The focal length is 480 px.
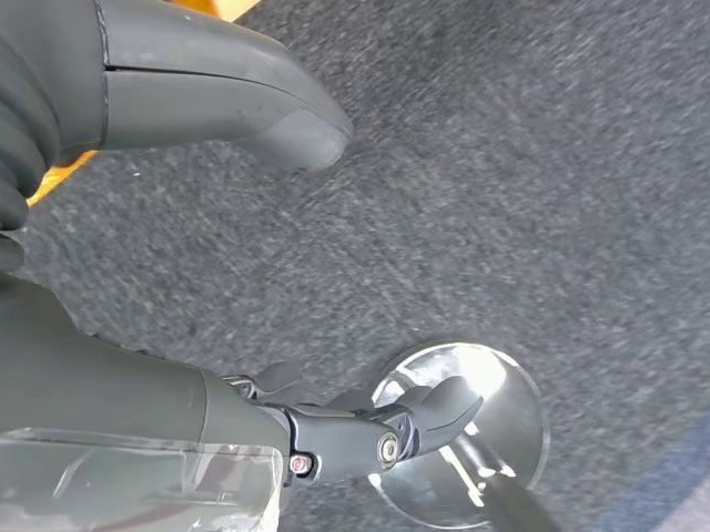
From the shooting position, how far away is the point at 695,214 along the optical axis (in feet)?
2.643

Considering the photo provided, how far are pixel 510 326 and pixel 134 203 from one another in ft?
2.057

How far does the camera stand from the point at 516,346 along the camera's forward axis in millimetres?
780

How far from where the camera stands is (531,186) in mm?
786

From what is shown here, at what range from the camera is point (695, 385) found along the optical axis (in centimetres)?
80.2

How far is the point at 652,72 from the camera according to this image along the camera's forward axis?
80.5cm

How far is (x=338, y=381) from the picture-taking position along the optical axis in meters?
0.760

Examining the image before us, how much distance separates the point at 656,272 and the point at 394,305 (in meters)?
0.445

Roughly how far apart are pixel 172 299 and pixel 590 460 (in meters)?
0.728

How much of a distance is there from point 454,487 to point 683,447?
0.402 m

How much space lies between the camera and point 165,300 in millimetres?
737

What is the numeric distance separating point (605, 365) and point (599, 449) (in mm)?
140

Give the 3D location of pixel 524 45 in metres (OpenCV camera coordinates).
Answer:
(0.278, -0.362, 0.788)

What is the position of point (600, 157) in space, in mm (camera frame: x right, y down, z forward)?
(408, -179, 795)

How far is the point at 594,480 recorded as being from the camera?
785 mm

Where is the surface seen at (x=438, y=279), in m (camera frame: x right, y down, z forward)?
(0.135, 0.023, 0.774)

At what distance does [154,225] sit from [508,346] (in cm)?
59.5

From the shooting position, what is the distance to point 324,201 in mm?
762
